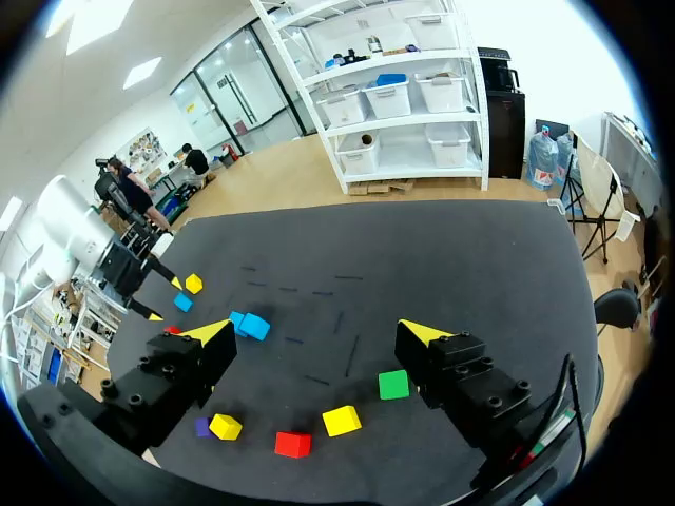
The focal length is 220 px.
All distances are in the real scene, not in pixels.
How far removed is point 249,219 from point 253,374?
420mm

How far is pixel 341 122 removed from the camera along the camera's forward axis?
133.1 cm

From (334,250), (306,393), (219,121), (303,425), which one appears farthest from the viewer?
(219,121)

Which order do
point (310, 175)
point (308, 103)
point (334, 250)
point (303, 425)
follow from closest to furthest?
point (303, 425) → point (334, 250) → point (308, 103) → point (310, 175)

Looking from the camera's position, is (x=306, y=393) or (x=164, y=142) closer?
(x=306, y=393)

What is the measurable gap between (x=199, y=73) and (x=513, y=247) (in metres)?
4.727

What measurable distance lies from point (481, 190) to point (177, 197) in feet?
13.728

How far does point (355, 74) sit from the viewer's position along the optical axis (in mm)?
1332

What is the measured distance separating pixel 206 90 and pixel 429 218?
448.0 centimetres

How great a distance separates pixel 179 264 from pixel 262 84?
346.8 centimetres

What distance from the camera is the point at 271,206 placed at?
83.38 inches

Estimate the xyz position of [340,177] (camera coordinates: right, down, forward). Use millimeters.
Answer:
(133, -537, 1703)

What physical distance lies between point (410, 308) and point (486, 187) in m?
1.493

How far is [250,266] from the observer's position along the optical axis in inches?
17.90

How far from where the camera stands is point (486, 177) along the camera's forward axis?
1.181m

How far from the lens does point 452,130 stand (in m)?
1.220

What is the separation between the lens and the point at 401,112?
44.16 inches

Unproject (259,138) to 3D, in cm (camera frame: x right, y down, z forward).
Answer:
(-114.9, -194.6, 360.7)

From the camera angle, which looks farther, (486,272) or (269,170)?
(269,170)

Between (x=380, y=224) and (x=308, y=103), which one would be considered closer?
(x=380, y=224)

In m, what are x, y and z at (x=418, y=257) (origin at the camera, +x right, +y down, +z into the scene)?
(0.144, 0.018, 0.318)

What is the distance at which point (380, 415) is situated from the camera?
0.191 meters

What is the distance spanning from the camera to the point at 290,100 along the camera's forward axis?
2.877m
